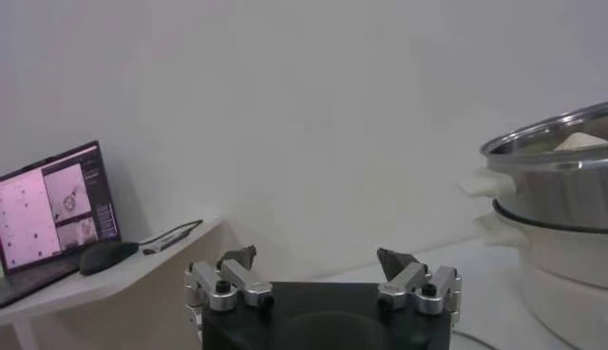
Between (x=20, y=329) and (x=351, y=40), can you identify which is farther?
(x=20, y=329)

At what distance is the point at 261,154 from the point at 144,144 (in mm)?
295

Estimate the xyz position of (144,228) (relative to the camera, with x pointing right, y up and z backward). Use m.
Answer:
(-0.406, -0.132, -0.784)

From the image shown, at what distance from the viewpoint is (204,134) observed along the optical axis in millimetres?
725

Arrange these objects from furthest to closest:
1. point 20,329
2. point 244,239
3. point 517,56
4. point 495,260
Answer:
point 20,329 → point 244,239 → point 517,56 → point 495,260

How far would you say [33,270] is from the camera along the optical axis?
0.703 m

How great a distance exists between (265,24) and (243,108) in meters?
0.186

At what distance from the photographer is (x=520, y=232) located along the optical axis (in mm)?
339

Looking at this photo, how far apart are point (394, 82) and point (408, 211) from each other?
0.275 meters

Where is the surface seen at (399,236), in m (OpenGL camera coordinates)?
(0.207, -0.132, -0.688)

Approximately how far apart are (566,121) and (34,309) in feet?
2.600

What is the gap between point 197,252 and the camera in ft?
2.520

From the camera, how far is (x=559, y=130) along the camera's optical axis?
17.01 inches

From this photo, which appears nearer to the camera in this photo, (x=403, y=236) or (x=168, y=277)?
(x=403, y=236)

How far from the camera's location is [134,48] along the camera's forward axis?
0.725 m

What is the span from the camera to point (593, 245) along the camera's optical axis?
27.1cm

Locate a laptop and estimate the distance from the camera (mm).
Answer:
(56,205), 752 mm

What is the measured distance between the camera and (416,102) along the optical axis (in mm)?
646

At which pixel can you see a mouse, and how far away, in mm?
(104, 255), 528 mm
